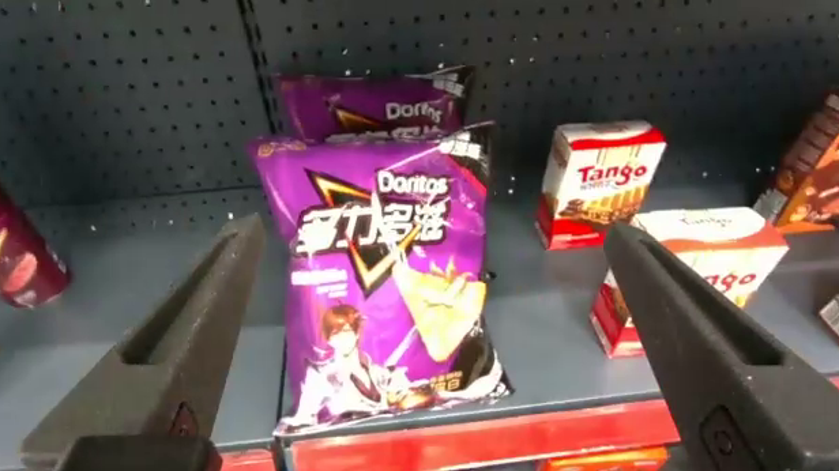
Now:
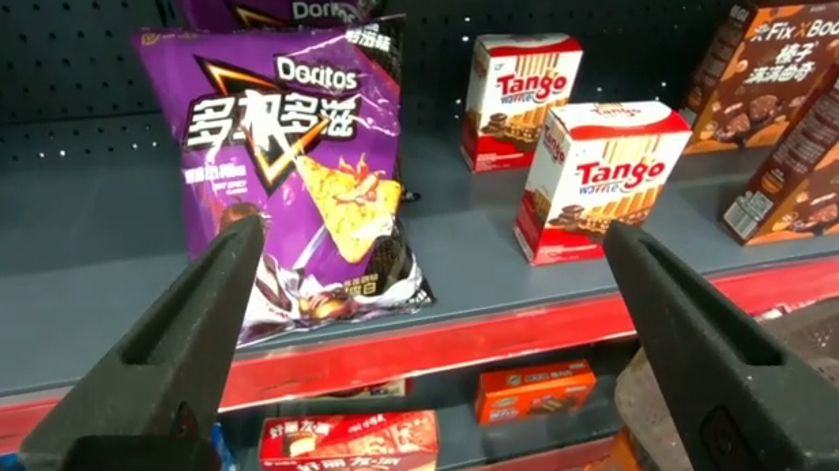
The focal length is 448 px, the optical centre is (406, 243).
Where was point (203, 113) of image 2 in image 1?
[311, 223]
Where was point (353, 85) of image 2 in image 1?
[444, 189]
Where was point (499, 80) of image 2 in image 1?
[579, 171]
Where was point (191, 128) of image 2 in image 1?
[300, 236]
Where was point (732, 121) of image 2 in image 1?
[828, 204]
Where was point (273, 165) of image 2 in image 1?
[371, 270]
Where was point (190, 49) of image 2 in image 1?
[300, 162]
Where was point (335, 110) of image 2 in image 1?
[427, 215]
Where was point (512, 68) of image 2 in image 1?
[593, 160]
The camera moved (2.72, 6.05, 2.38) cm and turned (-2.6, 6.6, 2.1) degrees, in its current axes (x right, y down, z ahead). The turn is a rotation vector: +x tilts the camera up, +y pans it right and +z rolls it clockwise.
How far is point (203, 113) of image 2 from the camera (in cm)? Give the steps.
Match in image 1: (311, 223)
Lens distortion: small
Without the rotation = (311, 223) rotated by (2.6, -6.6, -2.1) degrees = (254, 206)
Shift in y = 206 - 113 = 93 px
Pixels from centre = 206 - 243 = -37 px
Depth = (focal length * move down - pixels from centre * move ahead) / shift = (448 * 6.05 - (-37) * 2.38) / 93 = (2710.4 - (-88.06)) / 93 = 2798.46 / 93 = 30.1 cm
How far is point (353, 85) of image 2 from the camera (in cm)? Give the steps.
Match in image 1: (444, 189)
Lens distortion: small
Without the rotation = (444, 189) rotated by (2.6, -6.6, -2.1) degrees = (390, 168)
Shift in y = 168 - 85 = 83 px
Pixels from centre = 168 - 243 = -75 px
Depth = (focal length * move down - pixels from centre * move ahead) / shift = (448 * 6.05 - (-75) * 2.38) / 83 = (2710.4 - (-178.5)) / 83 = 2888.9 / 83 = 34.8 cm
